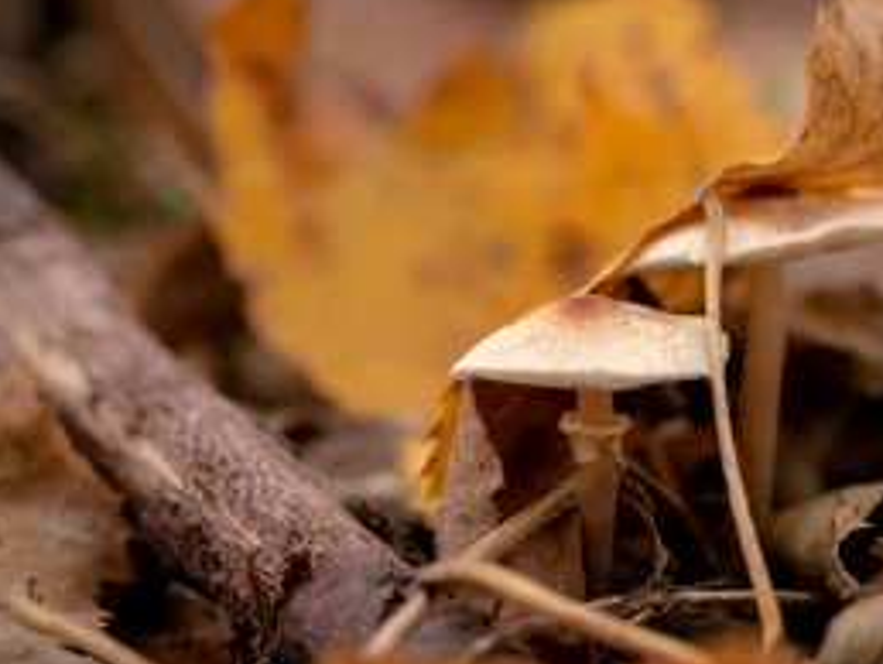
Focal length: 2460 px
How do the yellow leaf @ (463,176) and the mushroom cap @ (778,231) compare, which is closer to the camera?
the mushroom cap
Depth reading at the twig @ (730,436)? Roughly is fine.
231 mm
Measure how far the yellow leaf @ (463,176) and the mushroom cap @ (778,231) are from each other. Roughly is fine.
120 mm
